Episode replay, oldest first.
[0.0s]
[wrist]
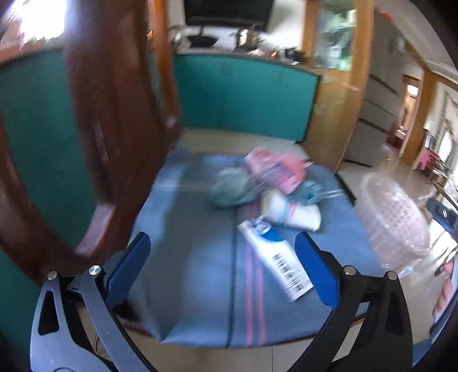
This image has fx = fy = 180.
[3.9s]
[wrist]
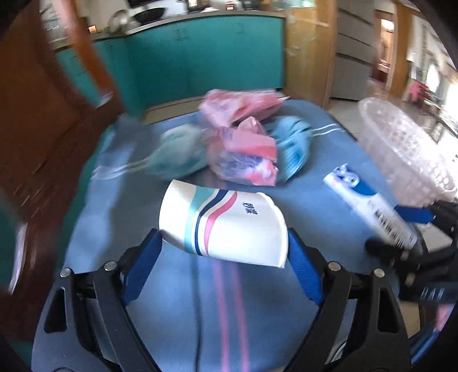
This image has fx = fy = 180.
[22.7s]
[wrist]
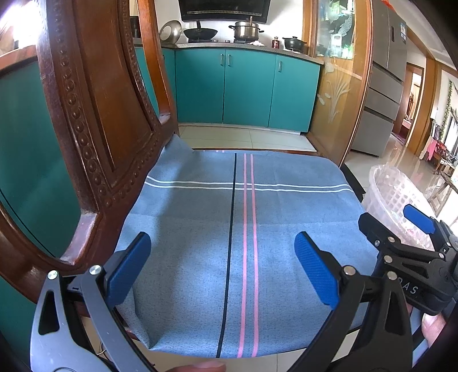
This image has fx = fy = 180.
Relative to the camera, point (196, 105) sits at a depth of 142.8 centimeters.
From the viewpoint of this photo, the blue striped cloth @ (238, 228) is 24.9 centimeters away.
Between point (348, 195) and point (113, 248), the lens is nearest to point (113, 248).
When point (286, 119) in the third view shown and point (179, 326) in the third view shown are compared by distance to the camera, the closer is point (179, 326) in the third view shown.
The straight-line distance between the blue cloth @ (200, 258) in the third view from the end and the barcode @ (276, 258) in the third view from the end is 10.1 centimeters.
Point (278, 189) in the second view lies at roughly 19.0 centimeters from the camera.
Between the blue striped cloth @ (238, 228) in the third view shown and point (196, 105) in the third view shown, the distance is 142.2 centimeters.
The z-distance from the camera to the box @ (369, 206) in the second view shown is 13.1 centimeters.
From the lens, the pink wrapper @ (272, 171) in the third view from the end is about 27.5 centimeters away.
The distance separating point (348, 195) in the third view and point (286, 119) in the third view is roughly 138.1 centimeters.
